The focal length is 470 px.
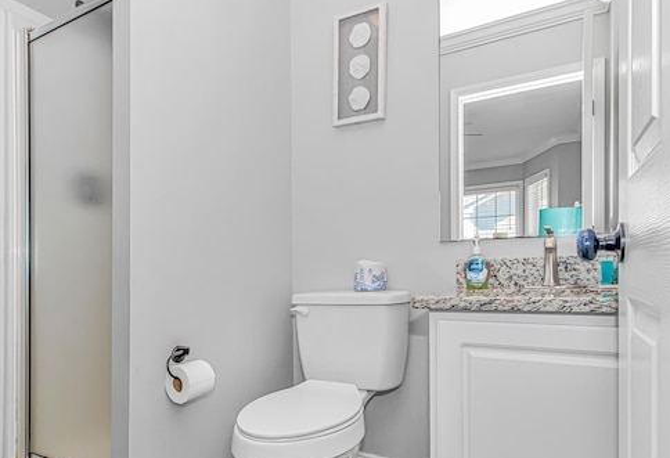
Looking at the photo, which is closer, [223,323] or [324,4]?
[223,323]

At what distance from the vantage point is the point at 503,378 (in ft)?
3.71

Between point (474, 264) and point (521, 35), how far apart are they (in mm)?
888

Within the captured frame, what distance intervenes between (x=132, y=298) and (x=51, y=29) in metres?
1.22

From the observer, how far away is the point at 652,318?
585 mm

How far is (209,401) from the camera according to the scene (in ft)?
5.41

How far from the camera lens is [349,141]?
209 centimetres

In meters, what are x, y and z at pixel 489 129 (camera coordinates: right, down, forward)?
(0.60, -0.38, 1.86)

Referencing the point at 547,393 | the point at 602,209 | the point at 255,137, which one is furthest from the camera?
the point at 255,137

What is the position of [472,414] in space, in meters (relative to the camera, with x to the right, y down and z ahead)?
(0.34, 0.46, 1.16)

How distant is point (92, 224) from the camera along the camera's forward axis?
5.65ft

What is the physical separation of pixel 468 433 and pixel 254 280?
105 cm

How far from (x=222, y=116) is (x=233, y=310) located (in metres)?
0.75

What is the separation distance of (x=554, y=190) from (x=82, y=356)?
6.06 feet

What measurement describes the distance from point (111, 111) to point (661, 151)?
1683mm

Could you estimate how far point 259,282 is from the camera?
1.96m

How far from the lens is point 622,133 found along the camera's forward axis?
2.78ft

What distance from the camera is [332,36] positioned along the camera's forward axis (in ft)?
7.04

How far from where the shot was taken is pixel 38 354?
1845 mm

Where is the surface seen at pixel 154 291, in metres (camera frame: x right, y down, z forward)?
(-0.57, 0.20, 1.47)

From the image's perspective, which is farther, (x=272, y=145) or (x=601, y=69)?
(x=272, y=145)

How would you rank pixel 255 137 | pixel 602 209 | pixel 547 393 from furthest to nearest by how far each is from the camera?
pixel 255 137 > pixel 602 209 > pixel 547 393
